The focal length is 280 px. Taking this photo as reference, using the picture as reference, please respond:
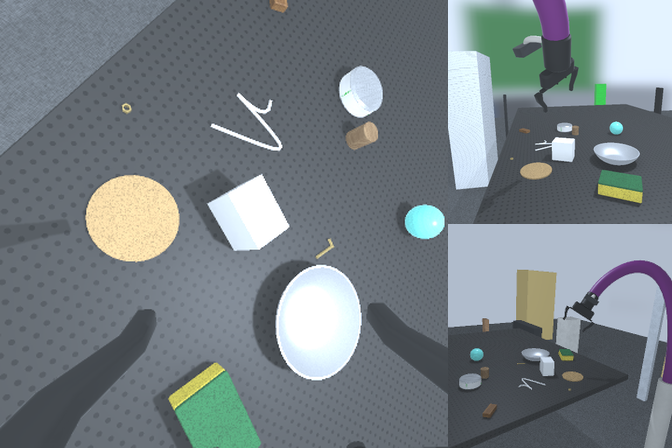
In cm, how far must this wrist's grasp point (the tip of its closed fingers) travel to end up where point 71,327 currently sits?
26.0

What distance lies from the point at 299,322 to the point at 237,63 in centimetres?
40.5

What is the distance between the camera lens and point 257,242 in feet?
1.100

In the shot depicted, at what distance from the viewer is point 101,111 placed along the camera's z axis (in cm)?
35.1

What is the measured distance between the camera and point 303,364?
0.399 metres

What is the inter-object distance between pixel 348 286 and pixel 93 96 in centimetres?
43.4

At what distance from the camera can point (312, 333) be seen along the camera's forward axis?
0.431 meters

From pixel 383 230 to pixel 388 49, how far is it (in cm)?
40.0

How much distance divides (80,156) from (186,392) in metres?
0.296

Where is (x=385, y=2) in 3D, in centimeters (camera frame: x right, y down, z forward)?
(36.1, -49.2, 60.2)

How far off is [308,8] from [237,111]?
272 mm

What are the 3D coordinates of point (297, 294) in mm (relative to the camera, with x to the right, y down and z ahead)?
(115, 109, 428)

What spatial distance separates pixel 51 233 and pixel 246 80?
0.338m

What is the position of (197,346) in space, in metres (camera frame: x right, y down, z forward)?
(-0.032, 0.156, 0.366)

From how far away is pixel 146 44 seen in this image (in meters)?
0.381

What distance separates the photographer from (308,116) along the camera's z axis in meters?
0.479

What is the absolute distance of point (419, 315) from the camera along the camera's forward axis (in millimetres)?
543

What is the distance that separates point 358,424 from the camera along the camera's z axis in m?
0.454

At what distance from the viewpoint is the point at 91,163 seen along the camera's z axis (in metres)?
0.341
